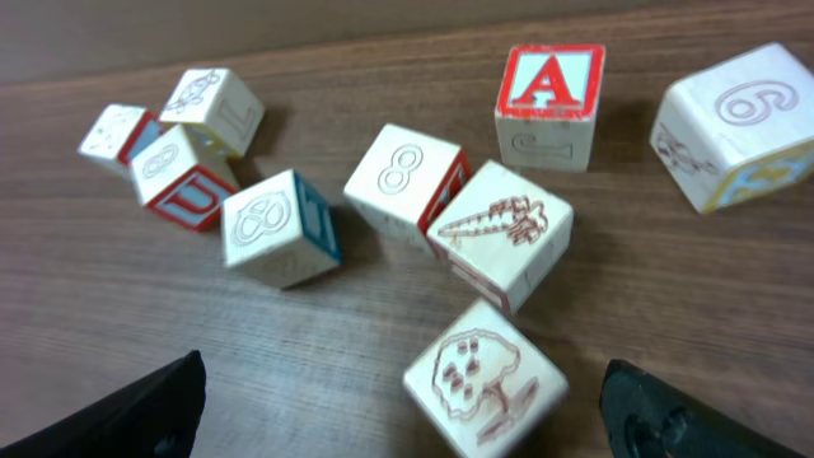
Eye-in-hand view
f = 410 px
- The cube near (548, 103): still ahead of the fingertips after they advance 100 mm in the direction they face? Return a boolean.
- False
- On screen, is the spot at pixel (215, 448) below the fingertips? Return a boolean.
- True.
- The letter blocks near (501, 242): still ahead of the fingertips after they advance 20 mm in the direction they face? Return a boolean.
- True
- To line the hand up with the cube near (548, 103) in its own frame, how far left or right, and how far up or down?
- The sideways and vertical offset from the gripper's axis to the cube near (548, 103) is 0.045 m right and 0.053 m up.
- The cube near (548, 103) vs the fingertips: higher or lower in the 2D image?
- In the 2D image, the cube near (548, 103) appears higher than the fingertips.
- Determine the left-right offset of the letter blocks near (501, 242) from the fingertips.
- Roughly 0.028 m right for the letter blocks near (501, 242).
